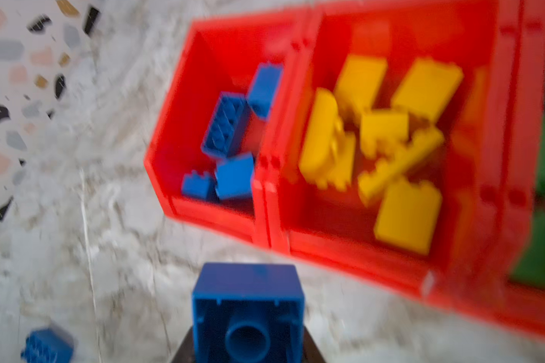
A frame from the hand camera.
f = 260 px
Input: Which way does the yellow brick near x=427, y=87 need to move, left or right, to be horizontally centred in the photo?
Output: left
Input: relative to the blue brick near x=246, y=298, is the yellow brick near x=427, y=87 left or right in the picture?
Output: right
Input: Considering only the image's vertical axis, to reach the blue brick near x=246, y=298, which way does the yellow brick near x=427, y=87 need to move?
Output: down
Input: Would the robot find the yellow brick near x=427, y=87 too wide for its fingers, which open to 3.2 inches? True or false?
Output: false
